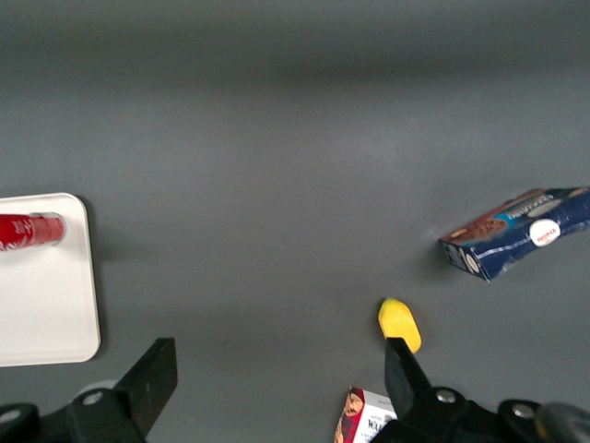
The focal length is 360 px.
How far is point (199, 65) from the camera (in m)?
0.532
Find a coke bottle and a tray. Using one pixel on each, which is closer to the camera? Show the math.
Coke bottle: pixel (28, 229), depth ≈ 46.9 cm
Tray: pixel (45, 305), depth ≈ 55.5 cm
Comparison: 46.9 < 55.5
Answer: coke bottle
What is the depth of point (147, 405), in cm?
11.6
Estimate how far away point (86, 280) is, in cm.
55.1
